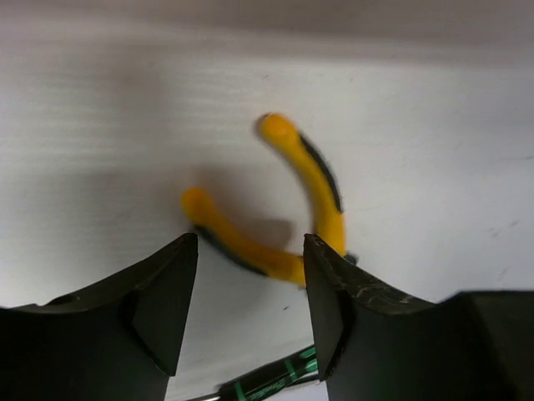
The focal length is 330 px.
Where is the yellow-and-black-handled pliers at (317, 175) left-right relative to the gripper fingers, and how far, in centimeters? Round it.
right 3 cm
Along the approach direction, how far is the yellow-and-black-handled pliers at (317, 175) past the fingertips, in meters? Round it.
0.02 m
